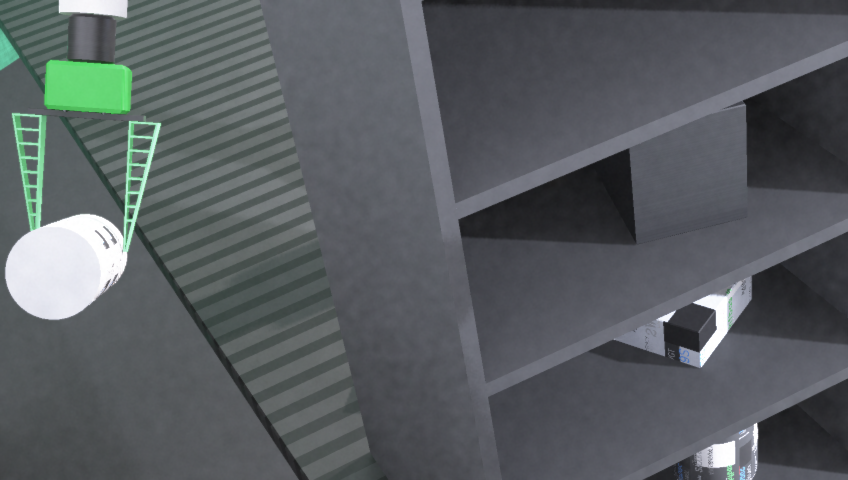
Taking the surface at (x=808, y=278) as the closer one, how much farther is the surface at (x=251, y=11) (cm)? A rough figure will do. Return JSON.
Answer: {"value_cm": 91}
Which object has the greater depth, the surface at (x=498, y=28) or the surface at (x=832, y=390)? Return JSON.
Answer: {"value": "surface at (x=832, y=390)"}
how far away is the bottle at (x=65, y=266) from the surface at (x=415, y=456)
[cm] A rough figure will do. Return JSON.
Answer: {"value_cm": 32}
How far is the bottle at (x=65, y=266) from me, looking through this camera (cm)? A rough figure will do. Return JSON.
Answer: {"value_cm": 115}
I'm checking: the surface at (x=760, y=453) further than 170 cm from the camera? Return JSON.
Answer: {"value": false}
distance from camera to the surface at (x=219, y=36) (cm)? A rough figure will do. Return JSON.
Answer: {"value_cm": 203}
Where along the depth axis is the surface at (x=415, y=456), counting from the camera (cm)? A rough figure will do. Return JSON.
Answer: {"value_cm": 115}
